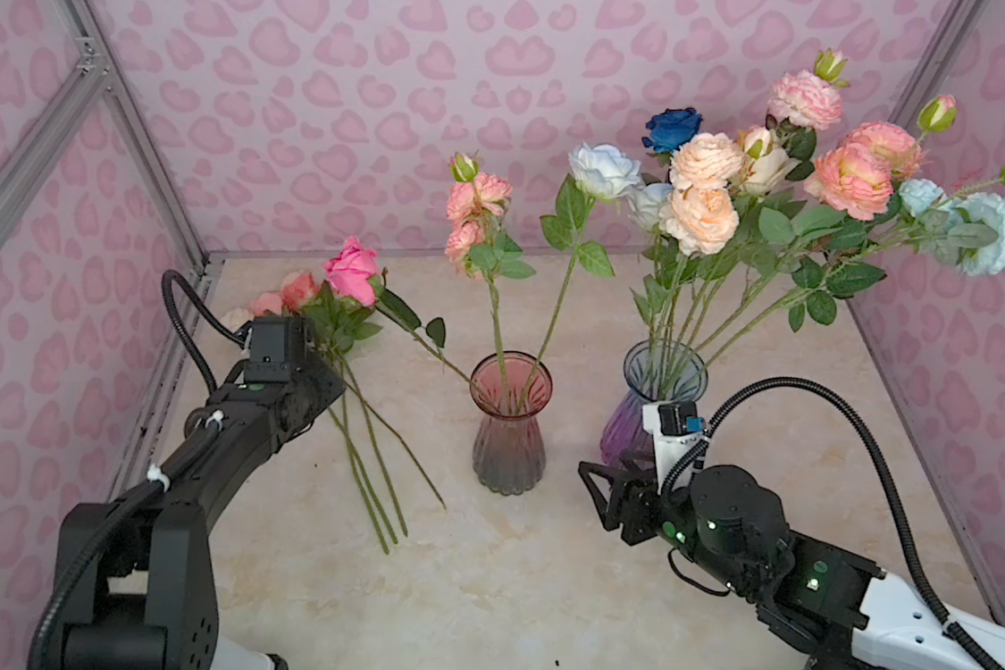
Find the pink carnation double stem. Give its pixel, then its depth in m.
(799, 102), 0.676 m
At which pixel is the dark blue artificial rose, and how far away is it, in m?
(666, 130), 0.761 m
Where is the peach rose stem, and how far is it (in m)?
(700, 218), 0.666 m
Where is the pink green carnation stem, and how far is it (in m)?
(864, 177), 0.605 m
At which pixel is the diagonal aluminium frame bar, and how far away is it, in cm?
(79, 91), 88.6 cm
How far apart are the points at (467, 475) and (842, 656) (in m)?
0.51
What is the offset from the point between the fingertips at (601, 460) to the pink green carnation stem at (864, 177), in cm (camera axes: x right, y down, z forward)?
20.9, -29.2, -16.0
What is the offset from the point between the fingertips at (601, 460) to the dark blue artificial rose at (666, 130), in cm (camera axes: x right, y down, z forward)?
7.4, -37.6, -0.4
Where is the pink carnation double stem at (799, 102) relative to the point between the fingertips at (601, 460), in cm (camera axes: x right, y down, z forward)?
18.4, -38.2, -8.9
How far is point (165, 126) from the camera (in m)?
1.06
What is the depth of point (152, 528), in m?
0.45
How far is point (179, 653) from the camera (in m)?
0.44
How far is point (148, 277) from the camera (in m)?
1.13
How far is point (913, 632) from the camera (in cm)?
51.1
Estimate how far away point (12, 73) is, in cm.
80.9
